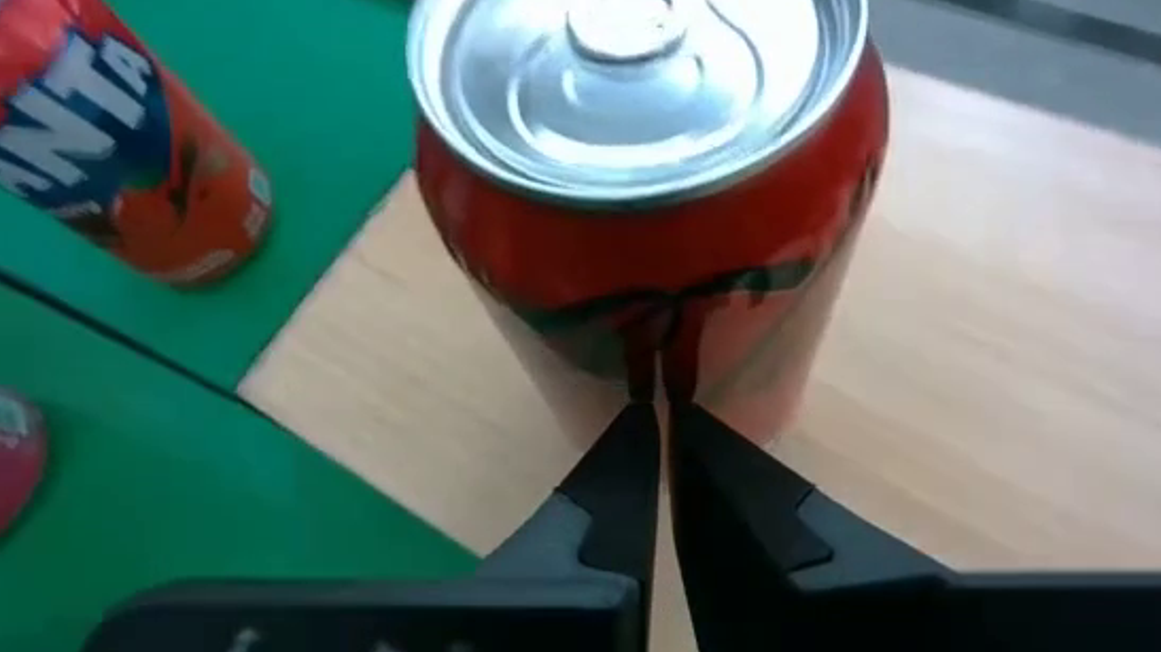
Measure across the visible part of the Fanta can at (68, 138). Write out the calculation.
Real span ≈ 6.3 cm
Opposite edges: (29, 202), (133, 34)
Span in pixels = √((133 - 29)² + (202 - 34)²) = 198 px
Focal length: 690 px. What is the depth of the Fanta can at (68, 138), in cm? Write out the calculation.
Distance = focal length × real span / span in pixels = 690 × 6.3 / 198 = 22.0 cm
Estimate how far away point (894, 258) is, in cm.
19.8
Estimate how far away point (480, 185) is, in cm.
9.2
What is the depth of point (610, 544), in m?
0.063
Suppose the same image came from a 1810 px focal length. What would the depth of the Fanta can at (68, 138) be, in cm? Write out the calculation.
Distance = focal length × real span / span in pixels = 1810 × 6.3 / 198 = 57.6 cm
